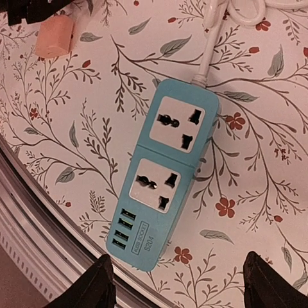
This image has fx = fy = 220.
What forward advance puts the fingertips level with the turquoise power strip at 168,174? About 3.0 in, forward only.
